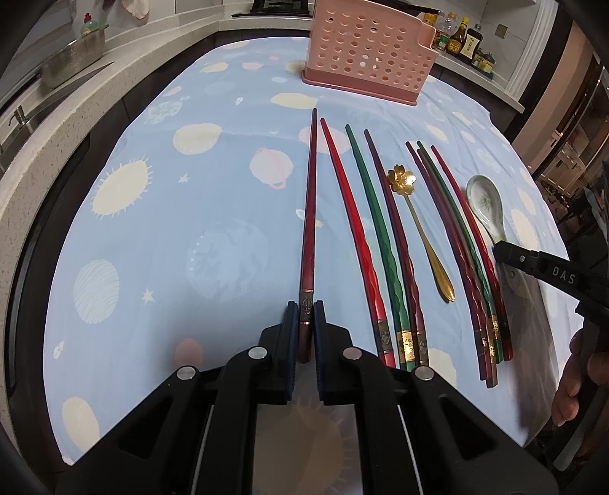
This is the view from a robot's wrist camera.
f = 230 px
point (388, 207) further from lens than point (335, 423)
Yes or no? Yes
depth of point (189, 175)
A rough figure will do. Around 6 inches
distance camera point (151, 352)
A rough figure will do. Around 4 inches
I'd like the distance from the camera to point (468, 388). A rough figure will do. Around 4 inches
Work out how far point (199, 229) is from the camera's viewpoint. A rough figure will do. Around 6 inches
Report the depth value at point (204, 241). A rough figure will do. Around 6 inches
